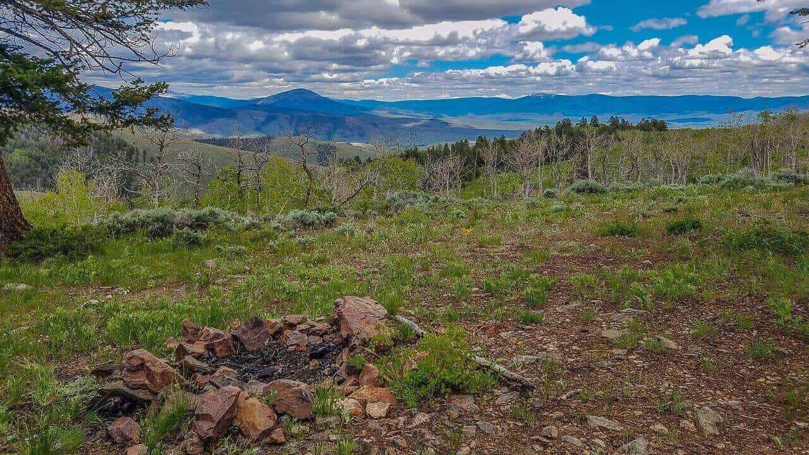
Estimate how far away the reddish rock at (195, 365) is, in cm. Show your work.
Edge pixels: (180, 359), (211, 373)
Real span ≈ 39.5 cm
Span in the image = √((211 − 180)² + (373 − 359)²) = 34 px
Focal length ≈ 450 px
Distance = focal length × real span ÷ span in the image = 450 × 39.5 ÷ 34 = 522.8 cm
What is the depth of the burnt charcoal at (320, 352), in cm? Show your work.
Edge pixels: (309, 358), (335, 345)
Real span ≈ 38.0 cm
Span in the image = √((335 − 309)² + (358 − 345)²) = 29 px
Distance = focal length × real span ÷ span in the image = 450 × 38.0 ÷ 29 = 589.7 cm
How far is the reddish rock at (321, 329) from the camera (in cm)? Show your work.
Edge pixels: (308, 331), (332, 329)
Real span ≈ 35.1 cm
Span in the image = √((332 − 308)² + (331 − 329)²) = 24 px
Distance = focal length × real span ÷ span in the image = 450 × 35.1 ÷ 24 = 658.1 cm
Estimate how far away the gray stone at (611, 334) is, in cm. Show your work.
Edge pixels: (600, 334), (625, 333)
Real span ≈ 35.7 cm
Span in the image = √((625 − 600)² + (334 − 333)²) = 25 px
Distance = focal length × real span ÷ span in the image = 450 × 35.7 ÷ 25 = 642.6 cm
